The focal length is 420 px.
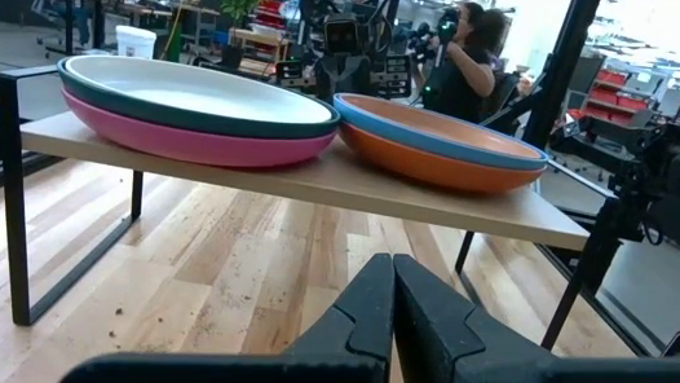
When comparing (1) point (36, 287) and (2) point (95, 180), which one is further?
(2) point (95, 180)

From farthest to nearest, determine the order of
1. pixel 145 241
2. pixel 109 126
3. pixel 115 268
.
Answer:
1. pixel 145 241
2. pixel 115 268
3. pixel 109 126

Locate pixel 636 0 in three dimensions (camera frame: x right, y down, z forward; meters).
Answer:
(2.596, -1.670, 3.546)

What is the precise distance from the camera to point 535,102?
0.708 m

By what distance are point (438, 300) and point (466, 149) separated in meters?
0.234

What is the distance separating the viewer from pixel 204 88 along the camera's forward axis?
39.2cm

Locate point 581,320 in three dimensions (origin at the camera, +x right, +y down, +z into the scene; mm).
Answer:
(284, 151, 474)

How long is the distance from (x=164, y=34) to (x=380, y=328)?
6101mm

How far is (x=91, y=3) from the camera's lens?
15.736ft

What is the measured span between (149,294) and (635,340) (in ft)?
1.694

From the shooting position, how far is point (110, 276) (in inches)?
15.04

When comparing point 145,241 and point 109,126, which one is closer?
point 109,126

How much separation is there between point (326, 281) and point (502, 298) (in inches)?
8.42

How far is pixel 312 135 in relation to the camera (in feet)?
0.925

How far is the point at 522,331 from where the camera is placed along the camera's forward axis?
427mm

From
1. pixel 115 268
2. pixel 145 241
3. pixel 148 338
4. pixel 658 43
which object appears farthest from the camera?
pixel 658 43

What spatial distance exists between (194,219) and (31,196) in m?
0.178

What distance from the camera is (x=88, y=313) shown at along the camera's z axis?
0.334m

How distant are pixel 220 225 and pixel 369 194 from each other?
0.928 ft

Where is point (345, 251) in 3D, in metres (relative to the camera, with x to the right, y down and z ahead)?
(0.008, 0.074, 0.517)

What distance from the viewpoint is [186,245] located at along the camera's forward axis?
458mm

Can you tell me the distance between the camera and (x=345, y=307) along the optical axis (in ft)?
0.241

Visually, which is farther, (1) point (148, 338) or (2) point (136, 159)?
(1) point (148, 338)
